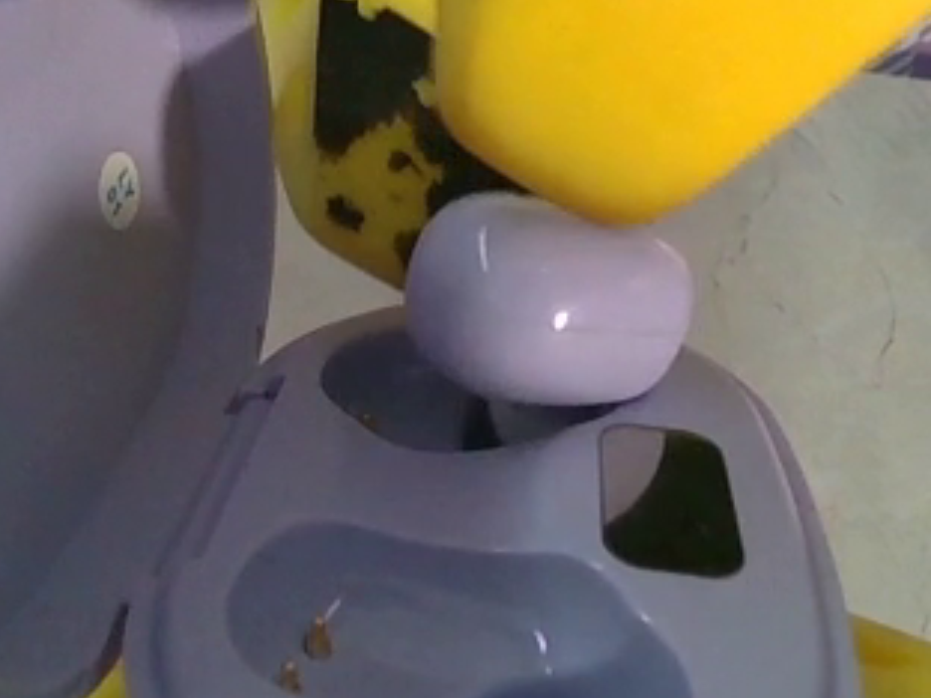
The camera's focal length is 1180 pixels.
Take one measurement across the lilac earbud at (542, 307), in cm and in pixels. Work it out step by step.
Real size ≈ 2.0 cm
Edges: (409, 267), (680, 350)
Apparent size = √((680 - 409)² + (350 - 267)²) = 283 px
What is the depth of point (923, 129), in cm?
57.4
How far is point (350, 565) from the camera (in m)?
0.069
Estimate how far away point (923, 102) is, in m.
0.598
